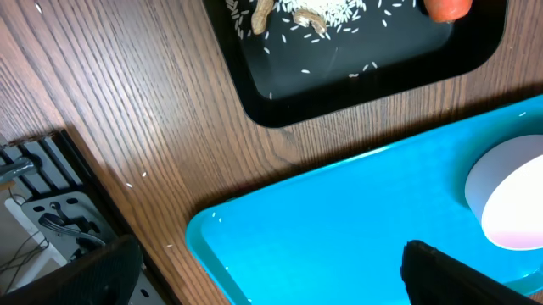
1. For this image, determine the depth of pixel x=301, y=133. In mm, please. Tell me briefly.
That's 264 millimetres.
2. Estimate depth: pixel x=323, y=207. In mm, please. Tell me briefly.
Maybe 305 millimetres.
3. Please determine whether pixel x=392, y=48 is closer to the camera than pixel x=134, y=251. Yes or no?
no
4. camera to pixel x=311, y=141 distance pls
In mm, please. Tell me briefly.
Somewhere near 268 millimetres.
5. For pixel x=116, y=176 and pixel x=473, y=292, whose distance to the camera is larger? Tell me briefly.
Pixel x=116, y=176 is more distant.
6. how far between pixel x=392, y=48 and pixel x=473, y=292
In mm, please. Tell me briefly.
Looks like 207 millimetres.
